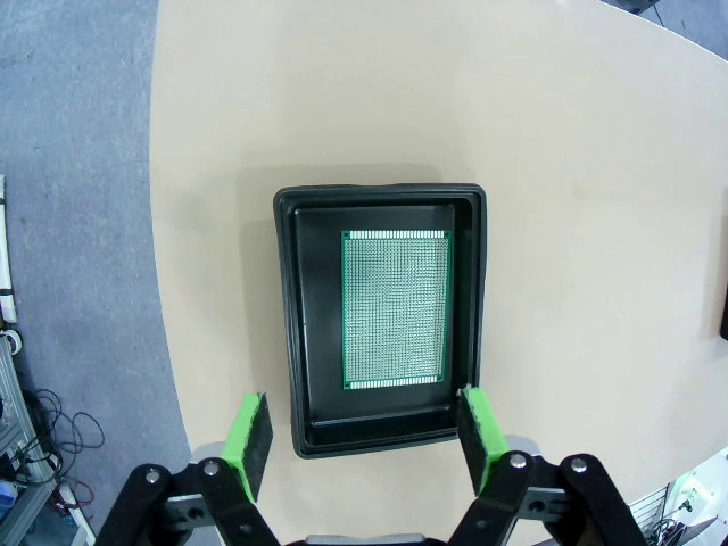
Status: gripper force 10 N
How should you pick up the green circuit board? I should grip it gently by its edges so that I don't bend it or scratch its surface.
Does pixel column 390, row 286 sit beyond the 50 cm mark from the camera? no
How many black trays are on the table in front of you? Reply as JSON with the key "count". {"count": 1}
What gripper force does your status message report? My status message reports a gripper force of 10 N.
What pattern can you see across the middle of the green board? It has a dense, regular grid of small dots or holes in rows and columns.
